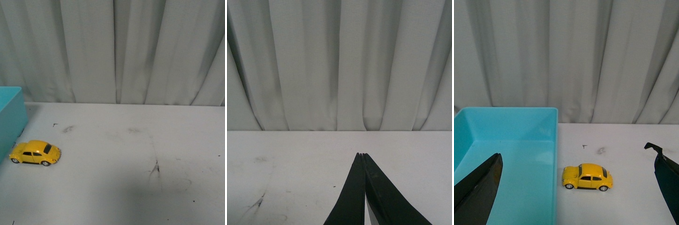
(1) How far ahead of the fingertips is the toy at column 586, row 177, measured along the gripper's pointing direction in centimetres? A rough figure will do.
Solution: 18
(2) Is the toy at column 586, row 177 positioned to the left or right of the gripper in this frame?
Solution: right
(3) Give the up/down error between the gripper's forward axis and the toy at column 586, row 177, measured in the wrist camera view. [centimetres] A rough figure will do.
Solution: 22 down
